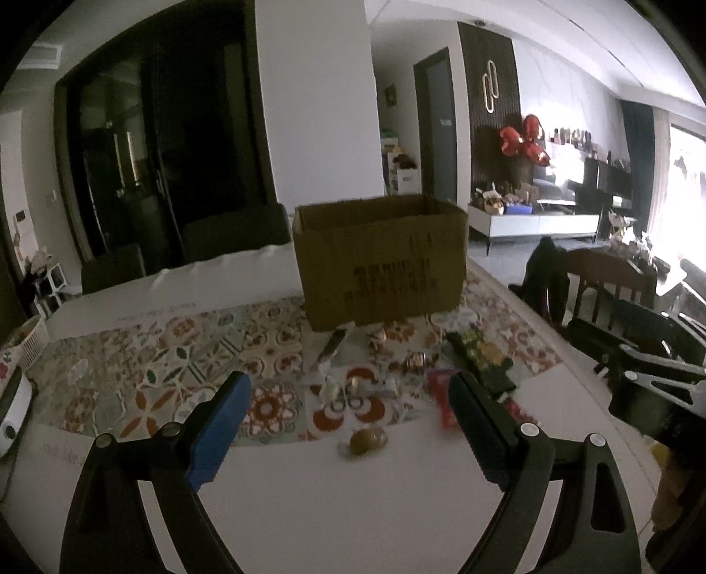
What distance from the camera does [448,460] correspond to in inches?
8.29

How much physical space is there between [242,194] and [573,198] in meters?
3.644

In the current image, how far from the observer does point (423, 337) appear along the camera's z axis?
36.0 centimetres

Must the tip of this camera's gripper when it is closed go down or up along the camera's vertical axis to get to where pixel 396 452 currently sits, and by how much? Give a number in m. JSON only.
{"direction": "down", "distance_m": 0.109}

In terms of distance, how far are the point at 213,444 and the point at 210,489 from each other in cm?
20.7

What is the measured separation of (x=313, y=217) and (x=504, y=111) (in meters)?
2.674

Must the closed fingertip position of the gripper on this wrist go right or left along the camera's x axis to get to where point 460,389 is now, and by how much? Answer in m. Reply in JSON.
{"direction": "right", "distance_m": 0.043}

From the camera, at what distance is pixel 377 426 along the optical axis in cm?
25.3

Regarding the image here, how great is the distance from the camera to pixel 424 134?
295.0 centimetres

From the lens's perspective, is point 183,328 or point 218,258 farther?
point 218,258

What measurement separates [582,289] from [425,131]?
10.899ft

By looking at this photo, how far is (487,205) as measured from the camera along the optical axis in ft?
6.632

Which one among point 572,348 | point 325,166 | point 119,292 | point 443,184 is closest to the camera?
point 572,348

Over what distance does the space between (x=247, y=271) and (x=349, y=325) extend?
1.154 ft

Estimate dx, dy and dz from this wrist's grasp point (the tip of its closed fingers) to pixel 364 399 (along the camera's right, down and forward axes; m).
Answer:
(0.016, 0.074, 0.155)

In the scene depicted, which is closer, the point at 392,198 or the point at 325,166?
the point at 392,198

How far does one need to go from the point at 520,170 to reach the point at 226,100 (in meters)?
2.558

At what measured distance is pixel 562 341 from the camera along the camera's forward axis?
303 mm

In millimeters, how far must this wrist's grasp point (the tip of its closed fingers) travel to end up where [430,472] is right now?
159

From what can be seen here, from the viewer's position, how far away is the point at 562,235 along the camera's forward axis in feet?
7.341

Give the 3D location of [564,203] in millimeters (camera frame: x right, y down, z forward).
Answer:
(2535, -1142, 2313)

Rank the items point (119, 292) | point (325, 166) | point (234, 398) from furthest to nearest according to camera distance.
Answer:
point (325, 166) > point (119, 292) > point (234, 398)

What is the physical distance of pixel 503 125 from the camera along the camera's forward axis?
1.906 meters

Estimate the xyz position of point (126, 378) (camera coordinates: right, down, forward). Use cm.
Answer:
(-37.0, 12.9, 32.3)

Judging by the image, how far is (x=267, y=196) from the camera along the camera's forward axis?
1.335m

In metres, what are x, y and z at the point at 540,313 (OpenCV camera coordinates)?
(0.368, 0.025, 0.431)

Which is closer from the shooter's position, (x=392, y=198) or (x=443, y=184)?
(x=392, y=198)
